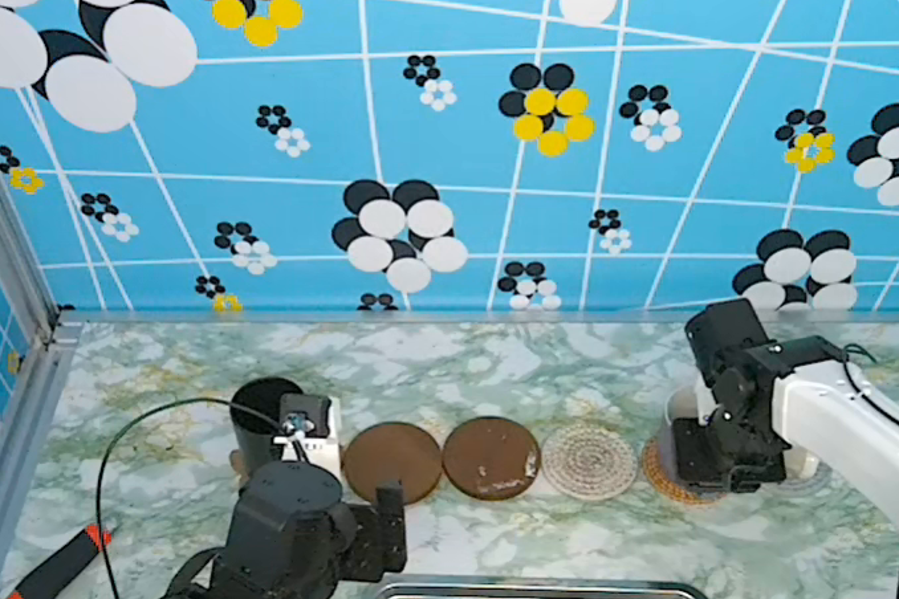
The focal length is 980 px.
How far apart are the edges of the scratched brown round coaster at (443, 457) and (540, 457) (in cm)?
10.7
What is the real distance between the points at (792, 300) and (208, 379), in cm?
74.4
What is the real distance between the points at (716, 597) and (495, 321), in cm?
45.2
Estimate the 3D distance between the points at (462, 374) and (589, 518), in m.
0.247
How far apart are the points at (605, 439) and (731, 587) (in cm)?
21.5
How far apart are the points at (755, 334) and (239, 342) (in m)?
0.640
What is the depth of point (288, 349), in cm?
119.8
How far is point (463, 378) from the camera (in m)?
1.171
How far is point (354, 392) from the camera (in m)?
1.158
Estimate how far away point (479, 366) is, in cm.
118.9
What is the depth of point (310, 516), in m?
0.596
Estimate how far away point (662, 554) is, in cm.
101.6
